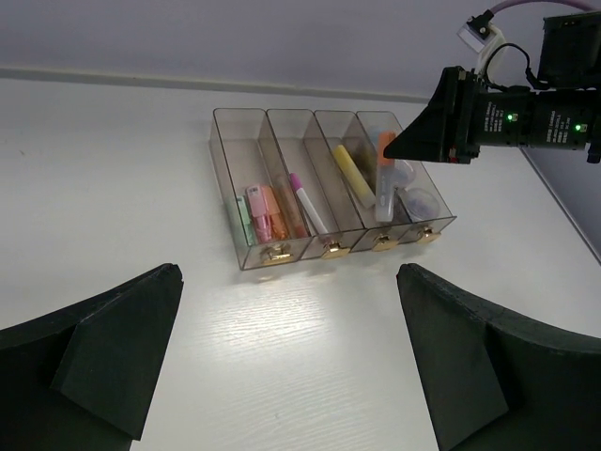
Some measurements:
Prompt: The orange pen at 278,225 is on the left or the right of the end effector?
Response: Left.

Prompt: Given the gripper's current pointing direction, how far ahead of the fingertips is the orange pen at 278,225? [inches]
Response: 9.3 inches.

